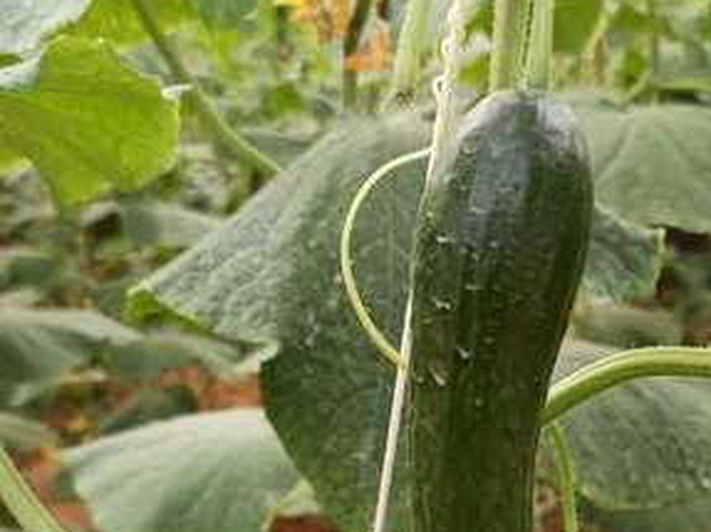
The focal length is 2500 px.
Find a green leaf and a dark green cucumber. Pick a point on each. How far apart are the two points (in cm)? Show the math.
Green leaf: pixel (310, 300), depth ≈ 89.5 cm
Dark green cucumber: pixel (496, 404), depth ≈ 60.0 cm
Offset across the image ≈ 8.3 cm
Depth offset = 89.5 - 60.0 = 29.5 cm
Straight-line distance = √(offset across the image² + depth offset²) = √(8.3² + 29.5²) = 30.6 cm
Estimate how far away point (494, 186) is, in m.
0.595
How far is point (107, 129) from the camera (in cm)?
83.8
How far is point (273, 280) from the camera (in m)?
0.906
